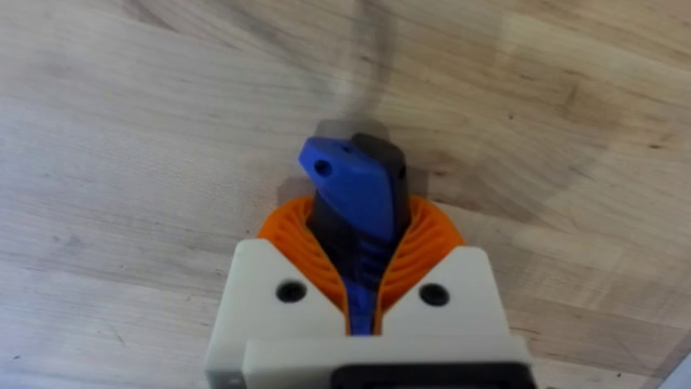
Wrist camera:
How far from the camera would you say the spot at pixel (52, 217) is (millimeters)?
195 mm.
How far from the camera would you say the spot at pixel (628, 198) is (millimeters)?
208 mm.
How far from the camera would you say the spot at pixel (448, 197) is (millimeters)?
202 mm.
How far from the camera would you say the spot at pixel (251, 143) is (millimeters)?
183 mm.
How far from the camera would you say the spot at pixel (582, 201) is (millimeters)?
208 mm.
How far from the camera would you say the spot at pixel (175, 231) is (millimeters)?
202 mm.
